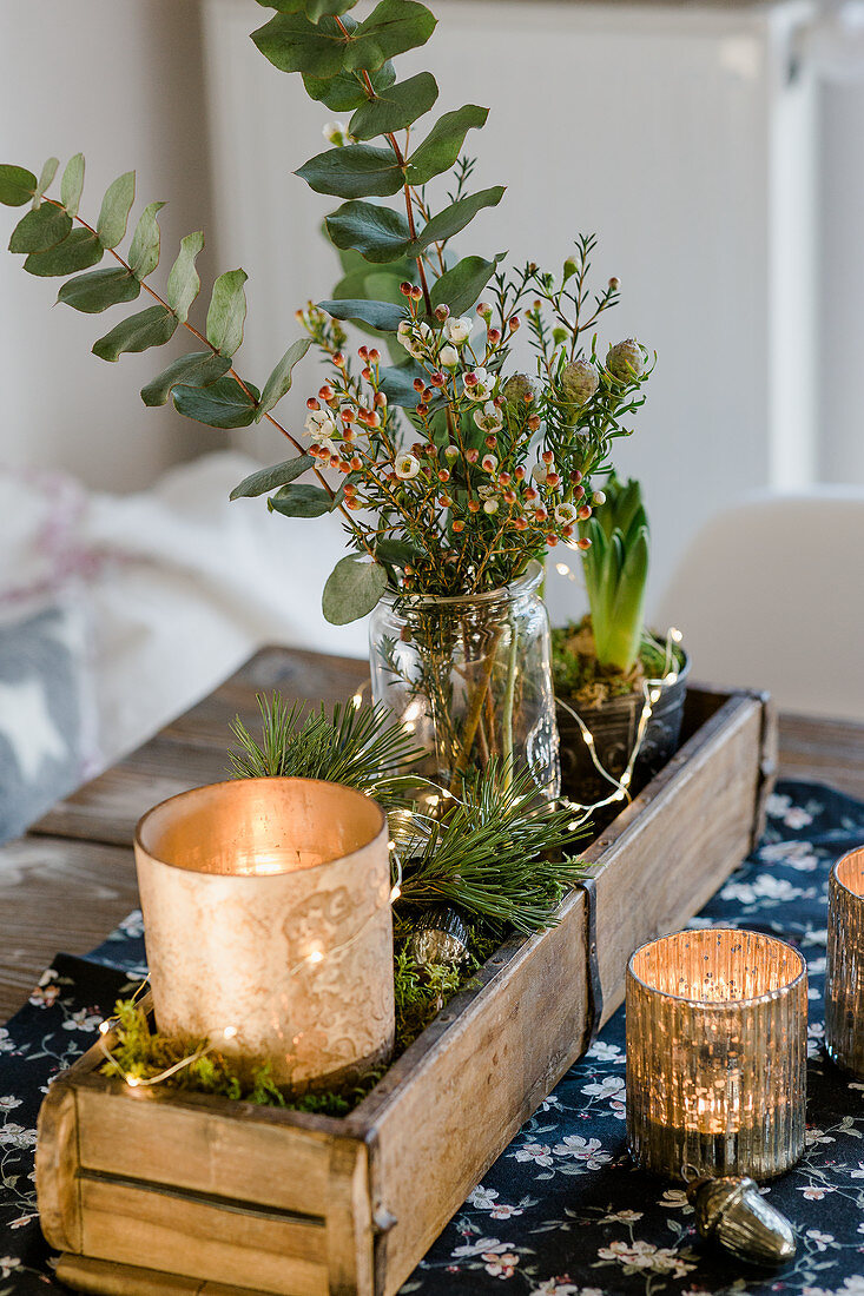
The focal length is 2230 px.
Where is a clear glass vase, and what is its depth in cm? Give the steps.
Position in the image: (472, 681)
Opposite edges: (409, 595), (554, 794)
Size in pixels = sqrt((554 - 409)^2 + (794 - 595)^2) = 246 px
Actual size: about 11.3 cm
Depth = focal length * actual size / size in pixels = 2230 * 11.3 / 246 = 102.4 cm
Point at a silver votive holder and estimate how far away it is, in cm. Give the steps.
Position in the image: (714, 1052)
Opposite edges: (714, 1175), (718, 928)
Size in pixels = sqrt((718 - 714)^2 + (1175 - 928)^2) = 247 px
Actual size: about 10.2 cm
Depth = focal length * actual size / size in pixels = 2230 * 10.2 / 247 = 92.1 cm
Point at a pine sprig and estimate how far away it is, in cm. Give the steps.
Position in the image: (330, 749)
Opposite edges: (231, 731), (417, 760)
Size in pixels = sqrt((417 - 231)^2 + (760 - 731)^2) = 188 px
Actual size: about 8.6 cm
Depth = focal length * actual size / size in pixels = 2230 * 8.6 / 188 = 102.0 cm
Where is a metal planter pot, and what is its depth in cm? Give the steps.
Position in the image: (619, 740)
Opposite edges: (561, 780), (686, 691)
Size in pixels = sqrt((686 - 561)^2 + (780 - 691)^2) = 153 px
Actual size: about 7.9 cm
Depth = focal length * actual size / size in pixels = 2230 * 7.9 / 153 = 115.1 cm
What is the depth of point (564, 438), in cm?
97.8
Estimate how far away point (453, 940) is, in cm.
94.2
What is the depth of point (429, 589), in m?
1.01
